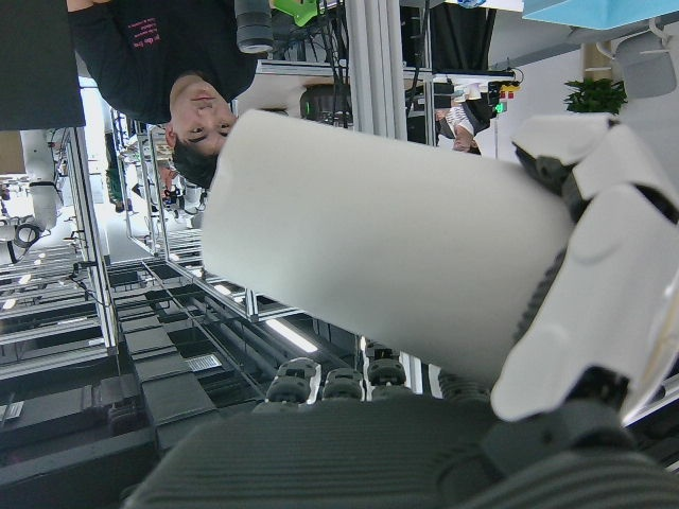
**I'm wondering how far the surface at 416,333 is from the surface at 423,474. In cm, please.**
The Euclidean distance from the surface at 423,474 to the surface at 416,333 measures 5 cm.

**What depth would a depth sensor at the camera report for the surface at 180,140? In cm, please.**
The distance between the lens and the surface at 180,140 is 120 cm.

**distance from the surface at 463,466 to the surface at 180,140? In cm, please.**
The 3D distance between the surface at 463,466 and the surface at 180,140 comes to 123 cm.

